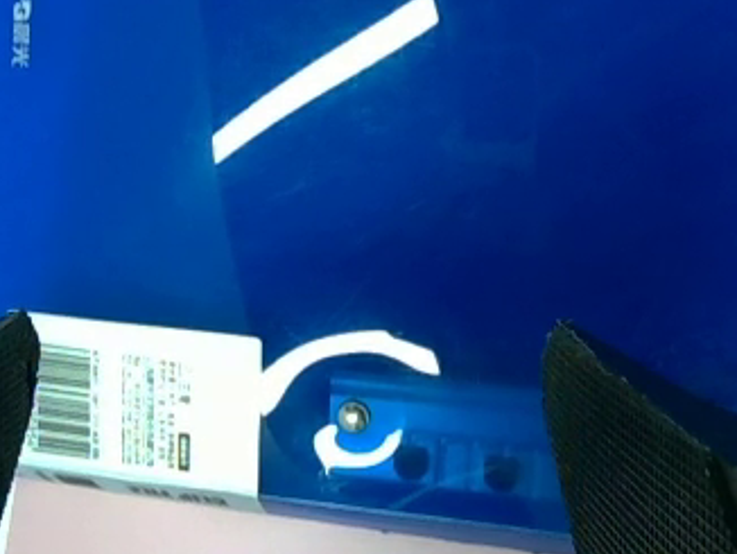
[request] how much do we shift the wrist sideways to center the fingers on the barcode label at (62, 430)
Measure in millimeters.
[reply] 62 mm to the left
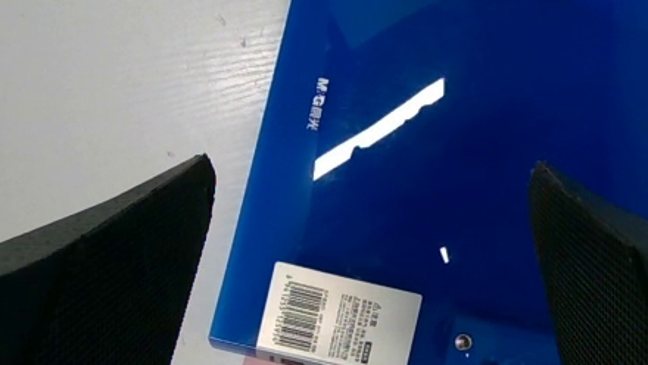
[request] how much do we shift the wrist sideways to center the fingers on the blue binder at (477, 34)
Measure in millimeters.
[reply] 46 mm to the right
